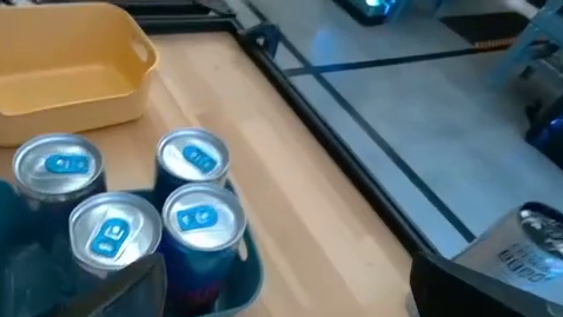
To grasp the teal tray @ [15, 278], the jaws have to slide left.
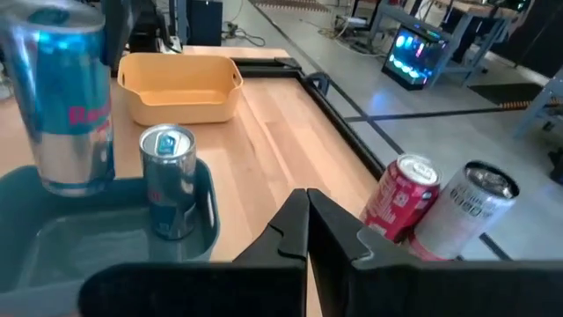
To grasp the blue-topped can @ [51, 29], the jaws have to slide left.
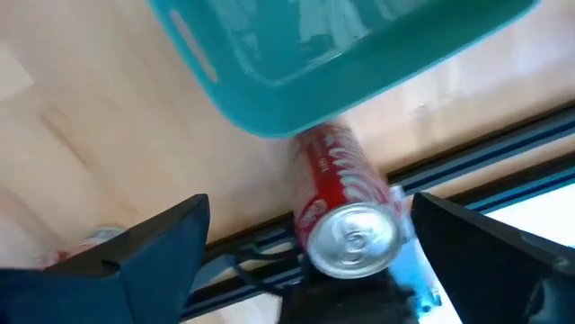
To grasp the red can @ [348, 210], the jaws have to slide right.
